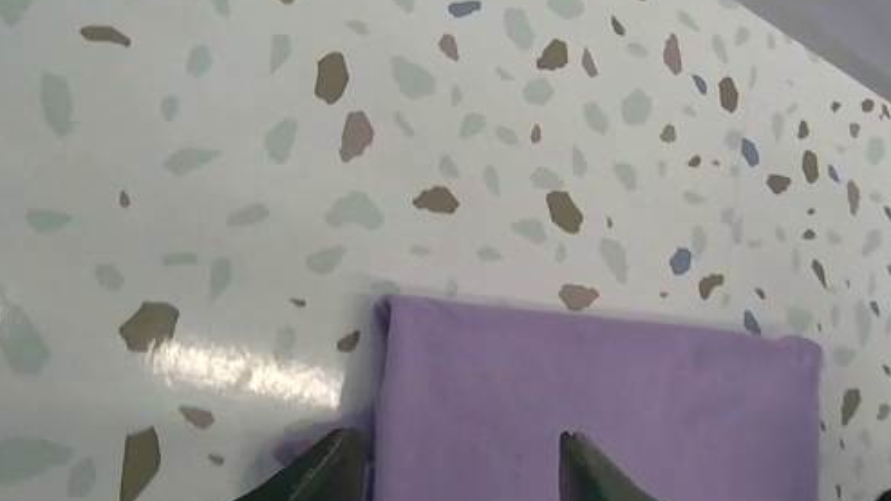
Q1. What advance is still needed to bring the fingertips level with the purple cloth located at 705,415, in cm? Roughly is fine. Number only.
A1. 12

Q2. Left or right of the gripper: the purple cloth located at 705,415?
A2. right

